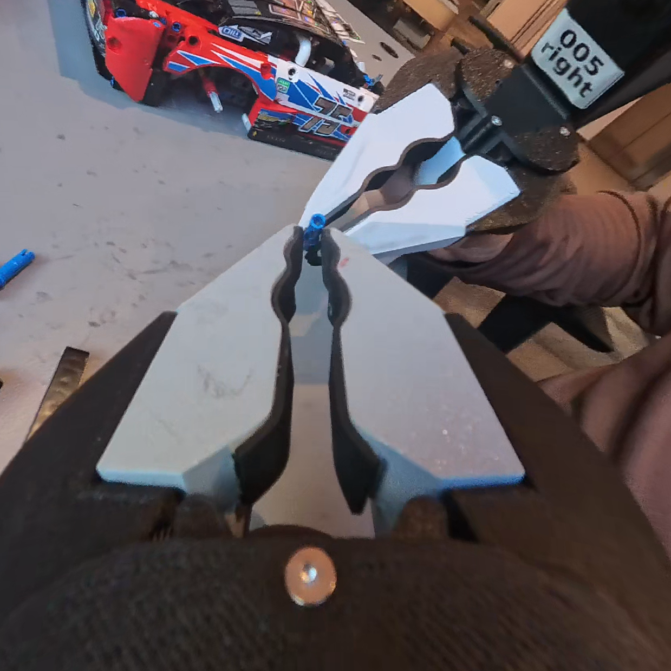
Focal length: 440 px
<question>Where along the depth axis is pixel 475,463, counting from the camera in cm?</question>
<answer>7.1</answer>
<question>From the camera, how far is pixel 193,105 in cm?</question>
<answer>26.2</answer>
<question>Which of pixel 224,432 or pixel 389,142 is the shorter distance from the camera?</question>
<answer>pixel 224,432</answer>
<question>Quick one: how much further out is pixel 668,535 than pixel 583,5 in cm?</question>
<answer>5.4</answer>
<question>Length of the straight line joining pixel 389,142 and pixel 193,105 in cm?</question>
<answer>16.5</answer>
